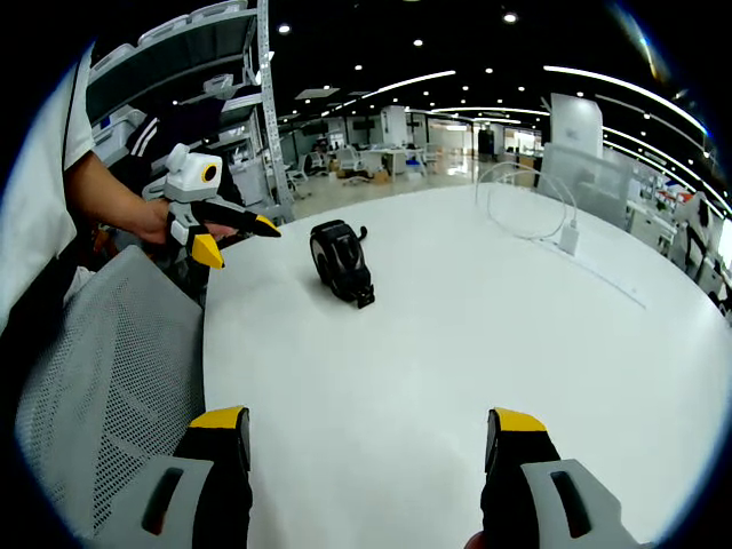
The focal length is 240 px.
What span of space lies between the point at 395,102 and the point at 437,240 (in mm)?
6150

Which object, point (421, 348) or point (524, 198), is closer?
point (421, 348)

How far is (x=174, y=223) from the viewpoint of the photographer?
0.20 meters

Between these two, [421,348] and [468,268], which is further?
[468,268]

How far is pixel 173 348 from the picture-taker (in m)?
0.22

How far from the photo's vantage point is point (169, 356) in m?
0.21

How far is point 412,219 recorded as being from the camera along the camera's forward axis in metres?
0.51

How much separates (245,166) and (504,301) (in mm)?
1304

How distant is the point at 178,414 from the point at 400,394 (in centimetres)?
22.6

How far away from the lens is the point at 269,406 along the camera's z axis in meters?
0.18

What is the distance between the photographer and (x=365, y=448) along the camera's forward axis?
14.5cm

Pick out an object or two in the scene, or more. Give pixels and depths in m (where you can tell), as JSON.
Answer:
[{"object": "white table", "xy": [458, 342], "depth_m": 0.217}, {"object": "tape measure", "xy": [341, 260], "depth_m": 0.273}, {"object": "mesh chair", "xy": [103, 378]}, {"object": "white cable", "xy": [522, 190]}]

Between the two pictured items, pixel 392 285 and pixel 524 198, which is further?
pixel 524 198

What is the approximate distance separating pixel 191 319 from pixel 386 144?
5.81 m

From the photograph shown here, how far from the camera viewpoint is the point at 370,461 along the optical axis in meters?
0.14

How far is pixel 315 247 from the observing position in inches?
12.01

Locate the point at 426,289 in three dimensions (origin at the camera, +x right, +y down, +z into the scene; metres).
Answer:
(0.070, 0.000, 0.293)

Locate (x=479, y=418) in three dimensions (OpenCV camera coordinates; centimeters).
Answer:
(8.4, 9.7, 15.2)
